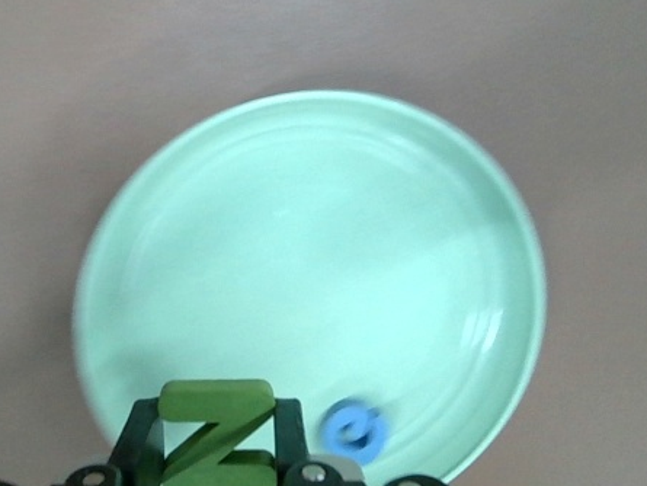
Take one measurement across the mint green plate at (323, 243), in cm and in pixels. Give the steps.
Physical size ≈ 19.0 cm
Opposite edges: (94, 238), (542, 323)
Size in pixels = sqrt((542 - 94)^2 + (323 - 238)^2) = 456 px
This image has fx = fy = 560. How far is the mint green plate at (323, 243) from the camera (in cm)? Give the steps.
Depth = focal length * physical size / size in pixels = 560 * 19.0 / 456 = 23.3 cm
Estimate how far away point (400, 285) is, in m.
0.256
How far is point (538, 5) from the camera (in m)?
0.239
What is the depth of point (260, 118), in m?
0.222
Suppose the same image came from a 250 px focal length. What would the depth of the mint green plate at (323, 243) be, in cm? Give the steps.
Depth = focal length * physical size / size in pixels = 250 * 19.0 / 456 = 10.4 cm
